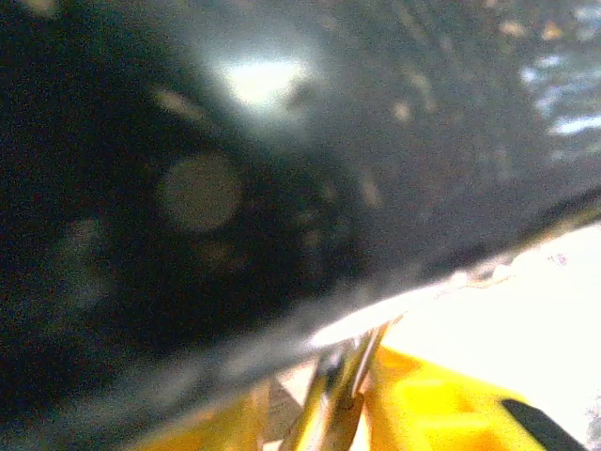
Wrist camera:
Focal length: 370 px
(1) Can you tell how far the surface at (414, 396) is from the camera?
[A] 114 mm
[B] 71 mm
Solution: [B] 71 mm
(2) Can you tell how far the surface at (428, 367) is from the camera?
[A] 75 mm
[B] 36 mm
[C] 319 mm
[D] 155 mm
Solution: [A] 75 mm
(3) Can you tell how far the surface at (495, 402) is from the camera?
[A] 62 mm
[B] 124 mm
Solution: [A] 62 mm
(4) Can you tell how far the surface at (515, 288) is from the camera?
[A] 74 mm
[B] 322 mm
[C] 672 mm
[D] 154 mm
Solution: [D] 154 mm
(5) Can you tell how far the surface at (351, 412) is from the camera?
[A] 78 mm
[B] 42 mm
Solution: [A] 78 mm
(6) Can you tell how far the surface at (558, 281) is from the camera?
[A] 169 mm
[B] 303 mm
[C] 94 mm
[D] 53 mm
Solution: [A] 169 mm
